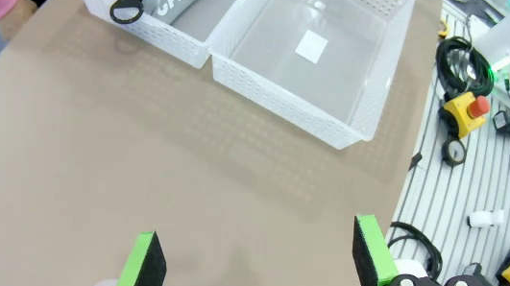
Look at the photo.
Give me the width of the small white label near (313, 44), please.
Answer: 3.5 cm
